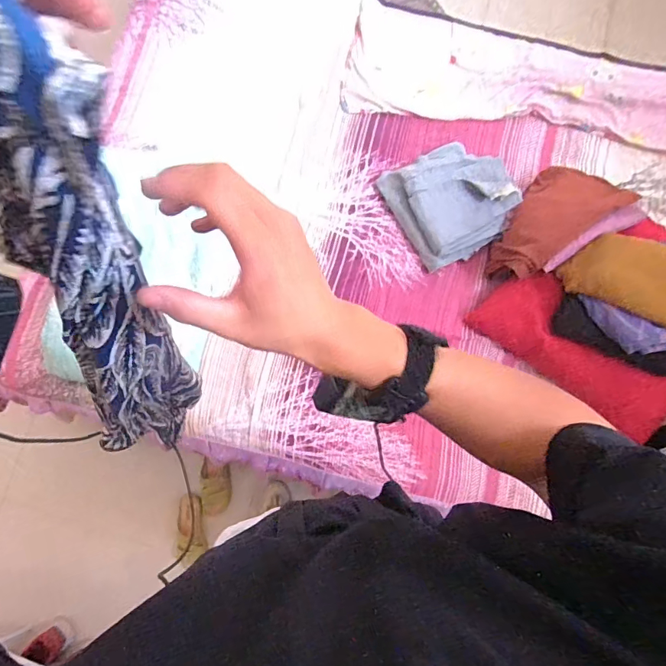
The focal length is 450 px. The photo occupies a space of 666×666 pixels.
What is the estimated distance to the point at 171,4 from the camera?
1.31 metres

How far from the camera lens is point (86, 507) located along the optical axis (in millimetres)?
1525

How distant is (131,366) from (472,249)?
2.868ft

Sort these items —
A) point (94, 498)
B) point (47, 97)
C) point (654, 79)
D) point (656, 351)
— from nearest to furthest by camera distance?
point (47, 97)
point (656, 351)
point (654, 79)
point (94, 498)

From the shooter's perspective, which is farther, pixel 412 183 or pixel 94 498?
pixel 94 498

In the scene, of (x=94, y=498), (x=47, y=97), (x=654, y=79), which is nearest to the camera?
(x=47, y=97)

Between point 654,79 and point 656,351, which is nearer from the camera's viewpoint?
point 656,351

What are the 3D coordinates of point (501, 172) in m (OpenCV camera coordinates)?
(0.351, -0.329, 1.113)

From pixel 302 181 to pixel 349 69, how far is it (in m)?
0.34

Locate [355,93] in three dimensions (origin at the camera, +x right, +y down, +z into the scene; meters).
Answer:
(0.041, -0.580, 1.269)

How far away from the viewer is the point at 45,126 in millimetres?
155

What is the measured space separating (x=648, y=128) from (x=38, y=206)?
1492 mm

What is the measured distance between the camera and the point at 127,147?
1143 mm

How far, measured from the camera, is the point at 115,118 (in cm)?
119.6

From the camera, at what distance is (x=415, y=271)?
1.10 meters

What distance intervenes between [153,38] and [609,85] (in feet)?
3.82

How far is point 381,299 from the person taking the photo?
106.2 cm

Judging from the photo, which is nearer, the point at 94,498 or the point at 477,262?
the point at 477,262

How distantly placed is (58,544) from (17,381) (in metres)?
0.91

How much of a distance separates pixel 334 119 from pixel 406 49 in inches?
10.88

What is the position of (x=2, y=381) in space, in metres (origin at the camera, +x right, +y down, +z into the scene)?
(-0.771, 0.113, 0.952)

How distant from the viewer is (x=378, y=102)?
1.26 metres

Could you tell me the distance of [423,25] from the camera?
136.3 centimetres
